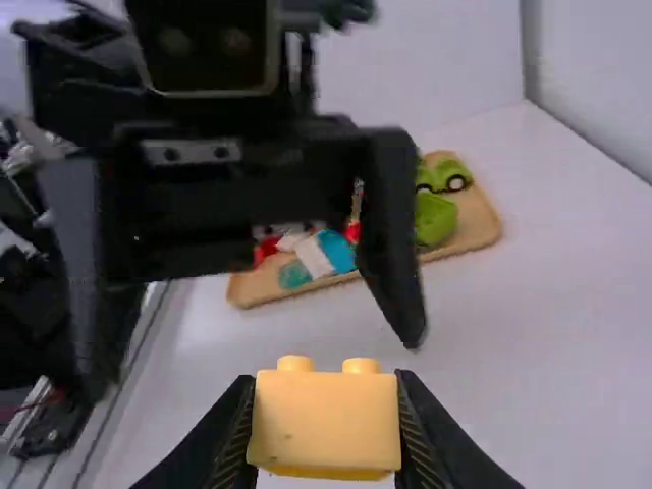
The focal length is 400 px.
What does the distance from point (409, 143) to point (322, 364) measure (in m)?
0.316

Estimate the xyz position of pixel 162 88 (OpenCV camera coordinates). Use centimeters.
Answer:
(-5.5, -5.4, 13.2)

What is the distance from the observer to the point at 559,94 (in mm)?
684

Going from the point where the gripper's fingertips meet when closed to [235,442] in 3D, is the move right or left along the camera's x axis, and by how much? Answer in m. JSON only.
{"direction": "left", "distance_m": 0.017}

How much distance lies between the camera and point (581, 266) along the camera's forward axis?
41.8 centimetres

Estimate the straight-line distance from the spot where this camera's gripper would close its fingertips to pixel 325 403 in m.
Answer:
0.009

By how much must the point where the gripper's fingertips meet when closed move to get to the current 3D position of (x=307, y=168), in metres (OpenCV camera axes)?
(-0.009, -0.068, 0.070)

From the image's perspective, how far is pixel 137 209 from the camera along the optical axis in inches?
6.47

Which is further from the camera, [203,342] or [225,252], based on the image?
[203,342]

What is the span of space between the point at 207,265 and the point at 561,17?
27.96 inches

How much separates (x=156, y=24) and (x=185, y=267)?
10.1cm

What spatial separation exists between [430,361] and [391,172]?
28.3cm

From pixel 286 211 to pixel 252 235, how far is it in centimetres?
2.1

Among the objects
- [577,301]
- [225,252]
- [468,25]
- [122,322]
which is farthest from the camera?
[468,25]

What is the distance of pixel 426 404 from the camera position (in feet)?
0.241

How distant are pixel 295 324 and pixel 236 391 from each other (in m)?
0.415

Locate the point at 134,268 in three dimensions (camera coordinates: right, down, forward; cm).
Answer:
(-8.2, 0.8, 16.9)

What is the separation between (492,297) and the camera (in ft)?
1.390

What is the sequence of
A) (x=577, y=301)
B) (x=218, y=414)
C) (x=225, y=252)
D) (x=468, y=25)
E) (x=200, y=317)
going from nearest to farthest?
(x=218, y=414)
(x=225, y=252)
(x=577, y=301)
(x=200, y=317)
(x=468, y=25)

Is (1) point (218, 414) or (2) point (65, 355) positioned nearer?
(1) point (218, 414)

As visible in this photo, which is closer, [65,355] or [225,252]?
[225,252]

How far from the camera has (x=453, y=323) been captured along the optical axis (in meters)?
0.415

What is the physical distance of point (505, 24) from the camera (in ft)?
2.286

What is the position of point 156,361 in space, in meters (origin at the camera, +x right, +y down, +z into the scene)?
(-0.224, 0.146, 0.520)

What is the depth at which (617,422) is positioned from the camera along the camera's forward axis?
11.66 inches

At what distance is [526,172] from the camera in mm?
582

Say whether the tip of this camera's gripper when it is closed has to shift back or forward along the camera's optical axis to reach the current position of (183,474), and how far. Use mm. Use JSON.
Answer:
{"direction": "back", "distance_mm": 40}
